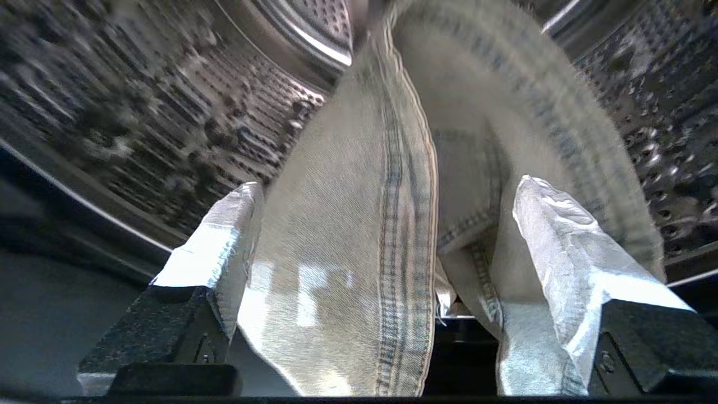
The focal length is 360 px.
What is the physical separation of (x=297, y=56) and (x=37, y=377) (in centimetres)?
48.3

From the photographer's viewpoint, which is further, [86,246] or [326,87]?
[326,87]

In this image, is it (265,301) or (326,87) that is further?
(326,87)

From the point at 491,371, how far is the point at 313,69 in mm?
488

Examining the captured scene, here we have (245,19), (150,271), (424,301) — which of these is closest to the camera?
(424,301)

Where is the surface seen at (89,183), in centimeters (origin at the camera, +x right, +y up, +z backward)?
(-17.0, 1.3, -22.5)

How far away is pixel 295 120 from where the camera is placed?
0.521 meters

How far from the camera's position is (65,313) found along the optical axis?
0.196 meters

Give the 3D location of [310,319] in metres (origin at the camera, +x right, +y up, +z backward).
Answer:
(-0.026, -0.059, -0.186)

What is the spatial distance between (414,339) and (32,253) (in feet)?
0.674

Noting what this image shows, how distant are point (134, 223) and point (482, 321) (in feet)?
0.759

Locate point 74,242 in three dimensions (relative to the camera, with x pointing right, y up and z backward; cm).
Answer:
(-16.7, -2.2, -21.0)

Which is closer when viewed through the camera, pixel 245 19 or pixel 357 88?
pixel 357 88

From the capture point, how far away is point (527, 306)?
0.653 feet

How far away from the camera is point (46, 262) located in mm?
197

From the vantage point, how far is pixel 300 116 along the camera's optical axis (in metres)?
0.529

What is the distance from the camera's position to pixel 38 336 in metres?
0.185

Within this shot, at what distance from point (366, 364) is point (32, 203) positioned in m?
0.200

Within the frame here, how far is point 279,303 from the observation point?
189 mm

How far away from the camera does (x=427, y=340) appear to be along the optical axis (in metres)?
0.162

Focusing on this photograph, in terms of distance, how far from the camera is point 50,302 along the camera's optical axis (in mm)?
193

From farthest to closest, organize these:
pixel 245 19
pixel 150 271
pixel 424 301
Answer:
pixel 245 19 → pixel 150 271 → pixel 424 301

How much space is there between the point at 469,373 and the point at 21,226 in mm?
269
